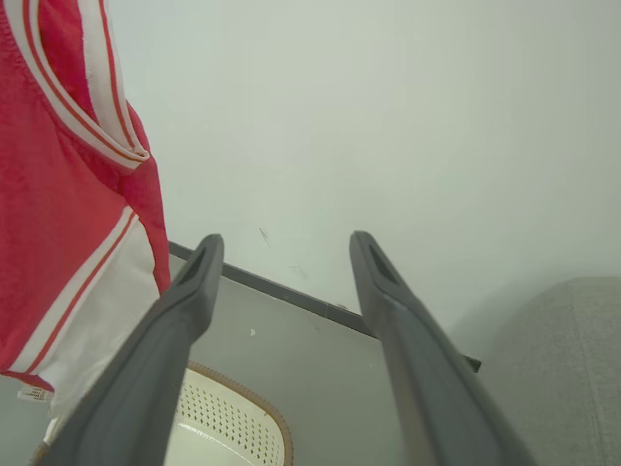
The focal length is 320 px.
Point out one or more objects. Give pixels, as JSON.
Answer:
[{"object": "jersey", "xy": [49, 213]}, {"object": "basket", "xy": [238, 421]}]

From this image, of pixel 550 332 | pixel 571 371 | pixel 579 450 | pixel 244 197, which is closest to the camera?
pixel 579 450

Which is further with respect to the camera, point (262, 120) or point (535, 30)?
point (262, 120)

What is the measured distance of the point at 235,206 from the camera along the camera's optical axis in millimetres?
644

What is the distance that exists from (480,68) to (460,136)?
2.99 inches

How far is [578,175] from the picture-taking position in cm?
38.1

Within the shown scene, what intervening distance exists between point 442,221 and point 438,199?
3.5 cm

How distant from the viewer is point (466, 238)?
0.474m

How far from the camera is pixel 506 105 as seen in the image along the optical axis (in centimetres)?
37.9

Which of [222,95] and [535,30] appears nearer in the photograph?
[535,30]

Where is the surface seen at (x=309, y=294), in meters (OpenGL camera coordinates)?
(-0.002, -0.127, -0.669)

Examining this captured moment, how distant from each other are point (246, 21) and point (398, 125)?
0.273 meters

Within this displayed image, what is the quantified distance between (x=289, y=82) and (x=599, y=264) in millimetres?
463

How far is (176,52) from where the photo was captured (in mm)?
509

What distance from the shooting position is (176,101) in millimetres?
557

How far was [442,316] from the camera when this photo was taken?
1.819 ft

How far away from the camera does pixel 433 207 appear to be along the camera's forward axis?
47.3 centimetres

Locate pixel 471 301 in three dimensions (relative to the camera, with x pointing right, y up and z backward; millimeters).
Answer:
(244, -105, -517)
